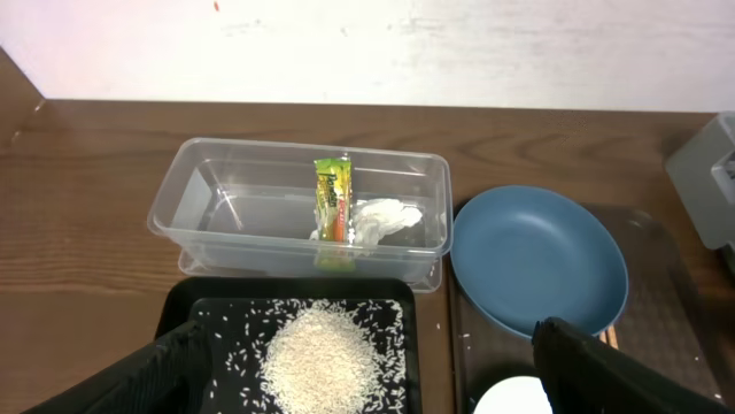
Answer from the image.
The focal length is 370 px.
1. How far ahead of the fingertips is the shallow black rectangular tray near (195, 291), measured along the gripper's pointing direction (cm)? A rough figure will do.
~27 centimetres
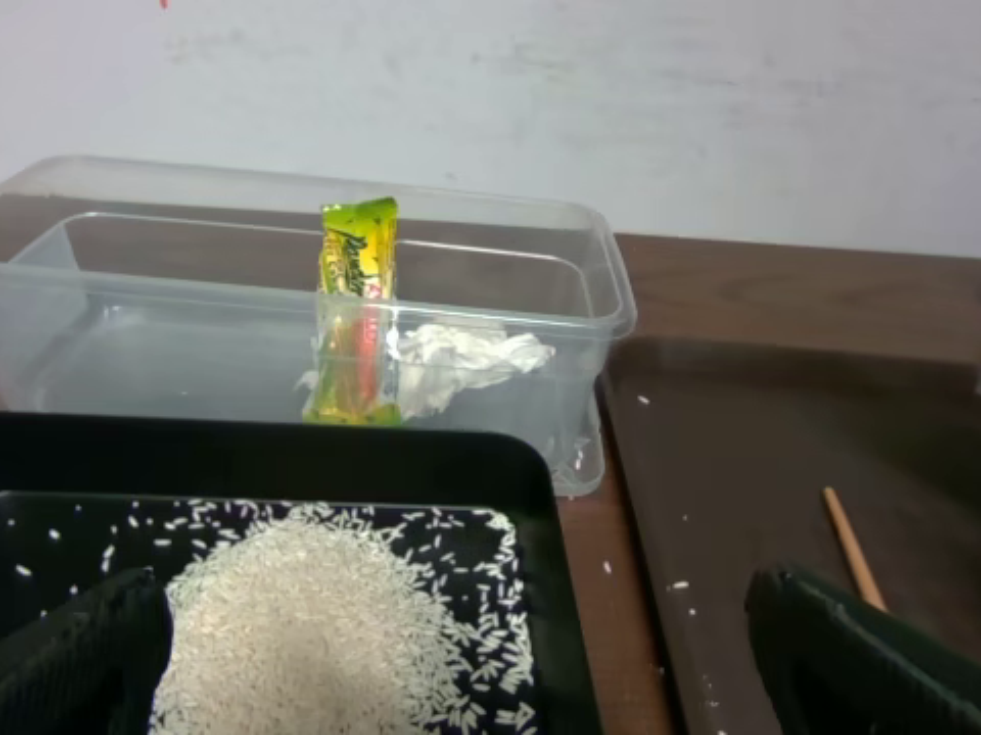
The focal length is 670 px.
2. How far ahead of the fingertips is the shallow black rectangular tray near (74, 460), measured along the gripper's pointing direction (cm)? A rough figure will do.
~18 centimetres
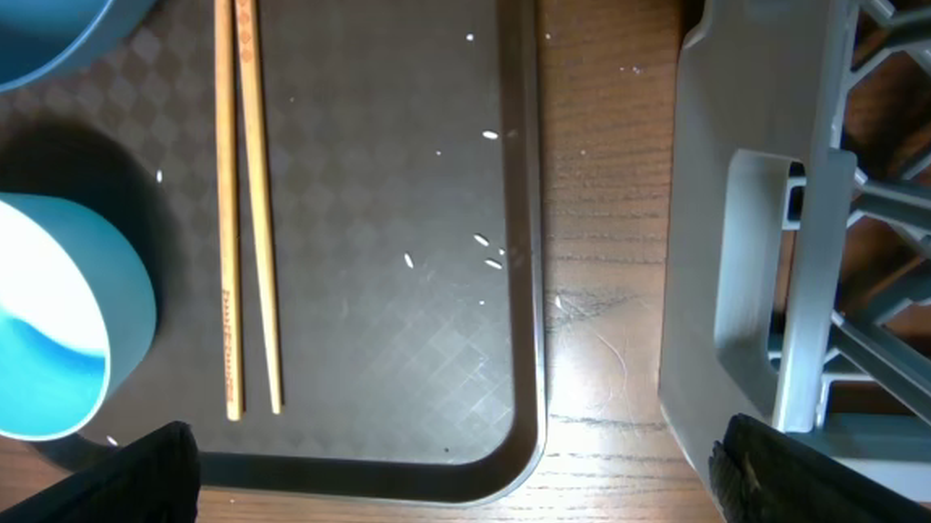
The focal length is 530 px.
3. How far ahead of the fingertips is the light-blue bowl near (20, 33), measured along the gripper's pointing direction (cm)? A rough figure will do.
~18 centimetres
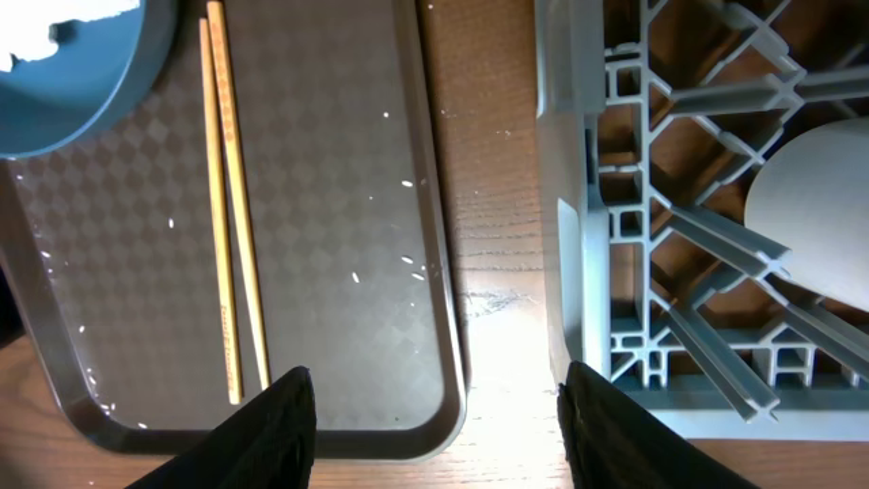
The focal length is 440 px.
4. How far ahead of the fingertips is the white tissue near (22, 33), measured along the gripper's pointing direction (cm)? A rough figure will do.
~19 centimetres
